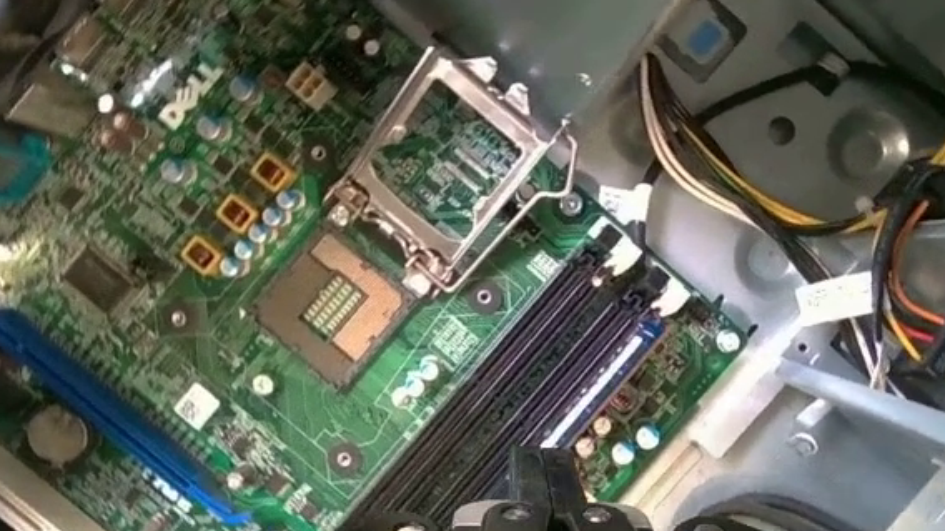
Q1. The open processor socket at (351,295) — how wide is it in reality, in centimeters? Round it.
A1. Something like 4 cm.

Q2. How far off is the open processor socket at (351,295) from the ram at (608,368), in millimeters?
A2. About 90 mm.

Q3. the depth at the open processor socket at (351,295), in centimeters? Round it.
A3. It's roughly 23 cm from the lens.

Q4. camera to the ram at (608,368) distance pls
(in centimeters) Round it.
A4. Around 21 cm.

